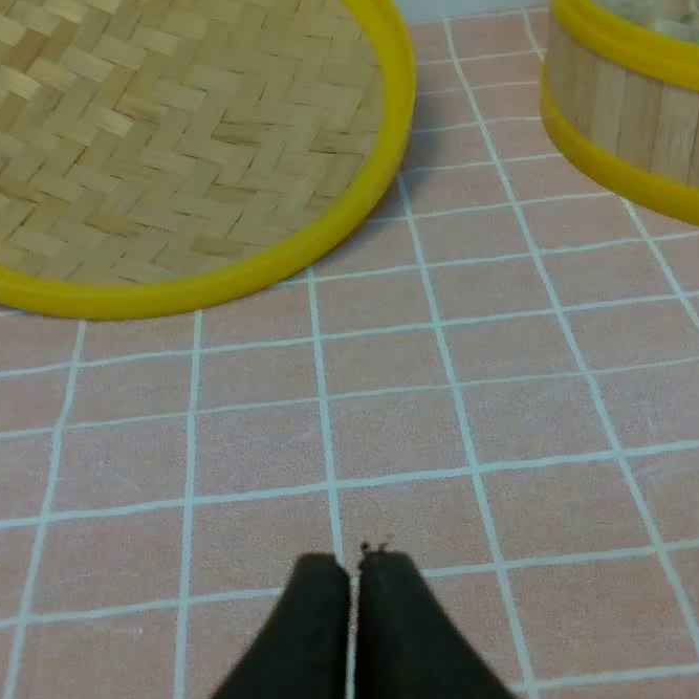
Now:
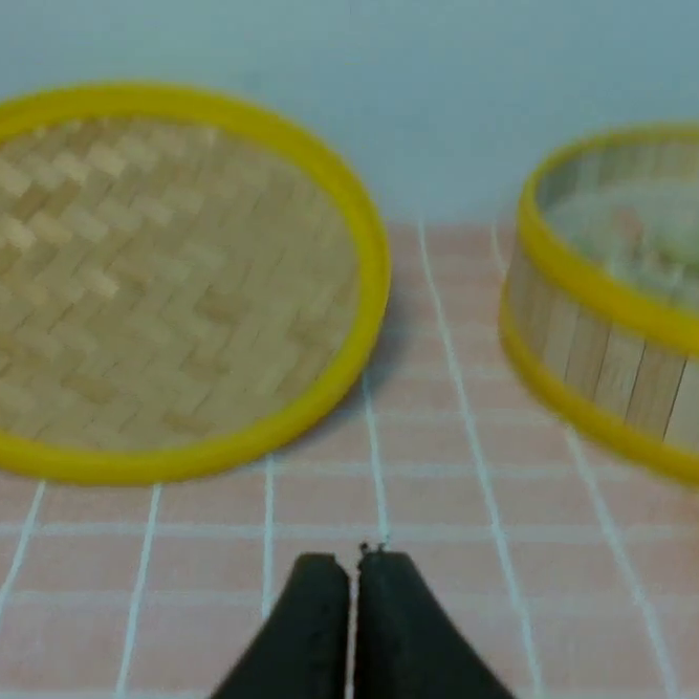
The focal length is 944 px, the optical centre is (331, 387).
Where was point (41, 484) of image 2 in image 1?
[81, 323]
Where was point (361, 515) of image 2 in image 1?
[411, 313]
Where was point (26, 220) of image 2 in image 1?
[26, 68]
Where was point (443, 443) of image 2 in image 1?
[491, 234]
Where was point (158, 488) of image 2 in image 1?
[199, 314]
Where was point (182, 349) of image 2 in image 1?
[206, 175]
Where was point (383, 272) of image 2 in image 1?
[407, 64]
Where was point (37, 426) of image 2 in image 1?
[68, 267]
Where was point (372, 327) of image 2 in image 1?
[402, 123]
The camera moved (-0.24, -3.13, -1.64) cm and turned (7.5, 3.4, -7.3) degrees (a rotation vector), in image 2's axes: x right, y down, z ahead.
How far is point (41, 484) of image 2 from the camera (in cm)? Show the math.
Same point in image 1: (81, 323)
Lens distortion: small
With the camera's turn undone = (81, 323) rotated by (-7.5, -3.4, 7.3) degrees = (23, 411)
Shift in y = 411 - 484 = -73 px
Pixels from centre = 411 - 387 = 24 px
Depth = (focal length · move down - pixels from centre · move ahead) / shift = (944 · (-3.13) - 24 · (-1.64)) / (-73) = (-2954.72 - (-39.36)) / (-73) = -2915.36 / (-73) = 39.9 cm
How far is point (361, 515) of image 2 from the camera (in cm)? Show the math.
Same point in image 1: (411, 313)
Lens distortion: small
With the camera's turn undone = (411, 313) rotated by (-7.5, -3.4, 7.3) degrees = (356, 444)
Shift in y = 444 - 515 = -71 px
Pixels from centre = 444 - 387 = 57 px
Depth = (focal length · move down - pixels from centre · move ahead) / shift = (944 · (-3.13) - 57 · (-1.64)) / (-71) = (-2954.72 - (-93.48)) / (-71) = -2861.24 / (-71) = 40.3 cm
